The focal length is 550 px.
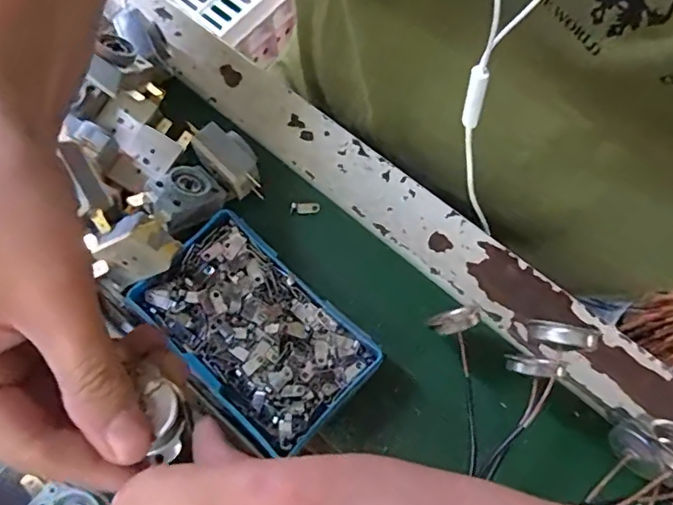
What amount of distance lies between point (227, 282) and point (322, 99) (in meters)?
0.17

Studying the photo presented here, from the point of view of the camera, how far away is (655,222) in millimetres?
280

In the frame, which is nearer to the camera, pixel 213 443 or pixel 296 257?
pixel 213 443

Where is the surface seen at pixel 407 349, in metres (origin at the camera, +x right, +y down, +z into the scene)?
(0.037, 0.051, 0.291)

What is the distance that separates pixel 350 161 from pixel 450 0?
0.10m

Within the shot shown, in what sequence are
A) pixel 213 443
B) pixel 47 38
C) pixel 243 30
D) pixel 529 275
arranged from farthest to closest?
pixel 243 30
pixel 529 275
pixel 47 38
pixel 213 443

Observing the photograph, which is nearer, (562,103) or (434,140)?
(562,103)

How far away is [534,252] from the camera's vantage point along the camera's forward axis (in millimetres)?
354

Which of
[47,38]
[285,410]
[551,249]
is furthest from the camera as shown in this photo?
[551,249]

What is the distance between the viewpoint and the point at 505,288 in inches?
11.71

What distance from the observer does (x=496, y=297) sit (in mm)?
296

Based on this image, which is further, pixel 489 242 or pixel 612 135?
pixel 489 242

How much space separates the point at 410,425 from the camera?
10.76 inches

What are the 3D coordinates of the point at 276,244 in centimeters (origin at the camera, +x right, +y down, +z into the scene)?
(-3.5, -0.5, 31.3)

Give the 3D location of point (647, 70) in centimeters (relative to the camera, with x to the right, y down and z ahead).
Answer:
(12.0, -7.1, 22.0)

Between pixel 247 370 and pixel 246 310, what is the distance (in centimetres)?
3.1

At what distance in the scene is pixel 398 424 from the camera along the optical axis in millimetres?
276

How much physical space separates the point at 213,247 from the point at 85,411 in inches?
5.15

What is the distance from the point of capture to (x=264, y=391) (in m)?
0.27

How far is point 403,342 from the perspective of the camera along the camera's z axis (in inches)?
11.52

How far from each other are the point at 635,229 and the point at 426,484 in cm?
20.9

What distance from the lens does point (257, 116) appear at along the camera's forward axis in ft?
1.08

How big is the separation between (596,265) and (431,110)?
13.4cm
